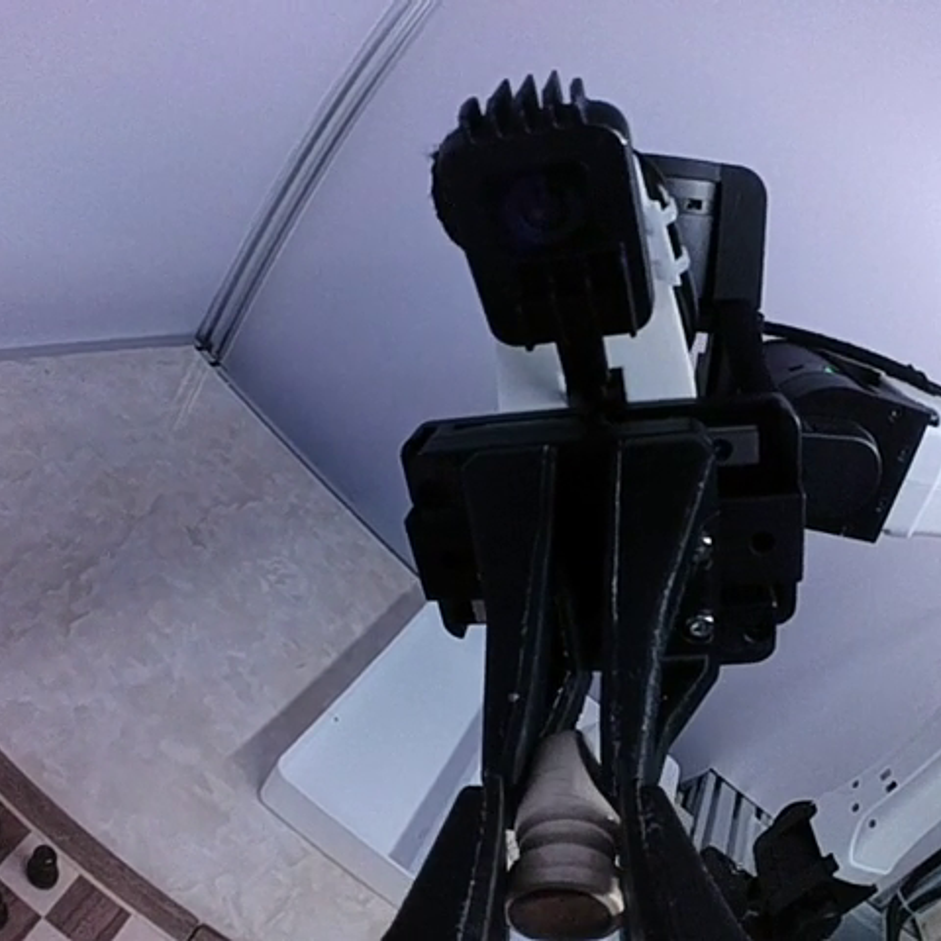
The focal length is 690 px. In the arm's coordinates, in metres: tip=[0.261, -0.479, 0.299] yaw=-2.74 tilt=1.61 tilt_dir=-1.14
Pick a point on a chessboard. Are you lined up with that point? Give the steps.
Chessboard: pixel (81, 892)
Going straight down, the gripper lands at: (559, 813)
Offset right in the image ≈ -0.069 m
Offset up in the image ≈ 0.060 m, after correcting for the viewing angle (in raw pixels, the point is below the landing spot)
Image right, in the arm's axes = (cos(yaw), sin(yaw)) = (cos(-2.74), sin(-2.74)) = (-0.920, -0.391)
Image up, in the arm's axes = (-sin(yaw), cos(yaw)) = (0.391, -0.920)
Move = offset right × image right + offset up × image up = -0.069 × (-0.920, -0.391) + 0.060 × (0.391, -0.920) = (0.087, -0.028) m
Goal = tip + move = (0.261, -0.479) + (0.087, -0.028) = (0.348, -0.507) m
Distance to move = √(0.087² + (-0.028)²) = 0.091 m
Lined up (within 0.02 m)? 0.091 ≥ 0.02, so no
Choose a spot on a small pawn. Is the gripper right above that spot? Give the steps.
Small pawn: pixel (42, 867)
Going straight down, the gripper lands at: (559, 813)
Offset right in the image ≈ -0.087 m
Offset up in the image ≈ 0.052 m, after correcting for the viewing angle (in raw pixels, the point is below the landing spot)
Image right, in the arm's axes = (cos(yaw), sin(yaw)) = (cos(-2.74), sin(-2.74)) = (-0.920, -0.391)
Image up, in the arm's axes = (-sin(yaw), cos(yaw)) = (0.391, -0.920)
Move = offset right × image right + offset up × image up = -0.087 × (-0.920, -0.391) + 0.052 × (0.391, -0.920) = (0.100, -0.014) m
Goal = tip + move = (0.261, -0.479) + (0.100, -0.014) = (0.361, -0.493) m
Distance to move = √(0.100² + (-0.014)²) = 0.101 m
Lined up (within 0.02 m)? 0.101 ≥ 0.02, so no
